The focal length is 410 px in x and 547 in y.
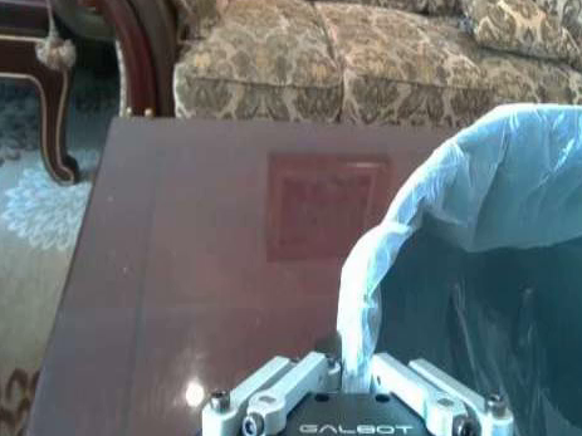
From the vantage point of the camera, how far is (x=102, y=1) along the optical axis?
1.18 m

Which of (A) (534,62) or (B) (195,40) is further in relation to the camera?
(A) (534,62)

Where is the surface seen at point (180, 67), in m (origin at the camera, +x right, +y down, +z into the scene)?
(-0.339, -0.349, 1.287)

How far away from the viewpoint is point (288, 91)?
52.11 inches

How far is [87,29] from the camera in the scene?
4.006ft

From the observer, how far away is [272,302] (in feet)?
2.04

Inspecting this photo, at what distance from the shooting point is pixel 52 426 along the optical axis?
18.82 inches

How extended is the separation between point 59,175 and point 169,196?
3.045ft

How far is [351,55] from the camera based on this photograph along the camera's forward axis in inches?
54.88

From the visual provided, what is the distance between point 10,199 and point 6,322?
416 millimetres

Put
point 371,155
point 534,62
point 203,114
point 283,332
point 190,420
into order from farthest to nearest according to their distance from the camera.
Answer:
1. point 534,62
2. point 203,114
3. point 371,155
4. point 283,332
5. point 190,420

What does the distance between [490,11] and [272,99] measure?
0.98 metres

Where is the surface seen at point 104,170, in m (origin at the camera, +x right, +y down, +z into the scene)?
(-0.340, -0.066, 0.777)

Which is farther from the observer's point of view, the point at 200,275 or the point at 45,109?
the point at 45,109

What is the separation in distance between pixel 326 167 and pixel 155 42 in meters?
0.69

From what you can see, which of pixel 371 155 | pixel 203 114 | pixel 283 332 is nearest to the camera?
pixel 283 332

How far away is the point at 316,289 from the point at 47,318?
0.92m

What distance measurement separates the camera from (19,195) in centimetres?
147.1

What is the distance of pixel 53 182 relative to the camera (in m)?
1.51

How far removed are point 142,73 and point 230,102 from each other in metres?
0.27

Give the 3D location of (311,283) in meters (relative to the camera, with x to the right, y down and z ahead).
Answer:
(0.033, 0.078, 0.655)

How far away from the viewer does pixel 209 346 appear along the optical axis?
0.56m
